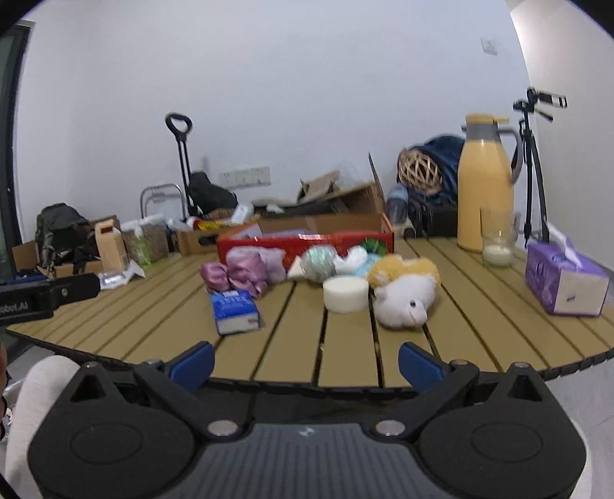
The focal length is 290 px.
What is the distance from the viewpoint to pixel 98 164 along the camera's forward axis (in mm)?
1290

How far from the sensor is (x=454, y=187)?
3.109 feet

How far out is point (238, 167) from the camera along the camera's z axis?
4.110 ft

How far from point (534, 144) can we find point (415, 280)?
1.002 m

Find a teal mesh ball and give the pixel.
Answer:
[318, 263]

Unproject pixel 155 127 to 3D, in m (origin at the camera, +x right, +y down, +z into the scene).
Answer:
(-0.808, -0.797, 1.204)

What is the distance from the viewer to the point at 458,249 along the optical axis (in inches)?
22.82

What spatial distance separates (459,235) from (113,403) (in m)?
0.684

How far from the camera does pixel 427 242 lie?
2.162ft

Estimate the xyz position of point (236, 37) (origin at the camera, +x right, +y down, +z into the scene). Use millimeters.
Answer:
(-356, -1187, 1007)

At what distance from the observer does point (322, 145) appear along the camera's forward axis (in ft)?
3.846

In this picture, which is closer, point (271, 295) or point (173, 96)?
point (271, 295)

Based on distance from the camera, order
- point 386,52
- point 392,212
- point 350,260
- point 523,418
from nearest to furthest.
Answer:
point 523,418
point 350,260
point 392,212
point 386,52

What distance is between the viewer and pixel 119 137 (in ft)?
4.031

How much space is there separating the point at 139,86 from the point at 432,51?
1.539 meters

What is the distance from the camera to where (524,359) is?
0.218 m

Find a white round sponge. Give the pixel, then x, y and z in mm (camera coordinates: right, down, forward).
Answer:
[345,293], at (46, 20, 352)

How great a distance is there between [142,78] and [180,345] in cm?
162.3

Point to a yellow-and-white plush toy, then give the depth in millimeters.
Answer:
[404,293], 304 millimeters

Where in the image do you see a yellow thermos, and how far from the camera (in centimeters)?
(485, 180), 49.0 centimeters

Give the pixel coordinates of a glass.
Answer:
(498,241)

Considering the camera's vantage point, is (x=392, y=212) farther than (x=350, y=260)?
Yes

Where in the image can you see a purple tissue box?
[564,280]
